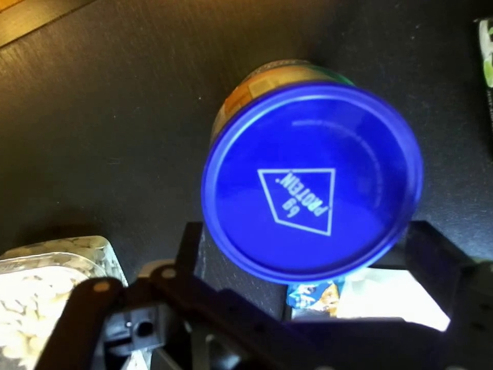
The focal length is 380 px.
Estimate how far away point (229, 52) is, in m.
0.251
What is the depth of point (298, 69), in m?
0.186
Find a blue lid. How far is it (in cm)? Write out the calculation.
Location: (310, 180)
Edge pixels: (201, 189), (422, 174)
Span in pixels = √((422 - 201)² + (189 - 174)²) = 222 px
True span ≈ 8.7 cm
Distance = focal length × true span / span in pixels = 380 × 8.7 / 222 = 14.9 cm
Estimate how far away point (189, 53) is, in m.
0.252
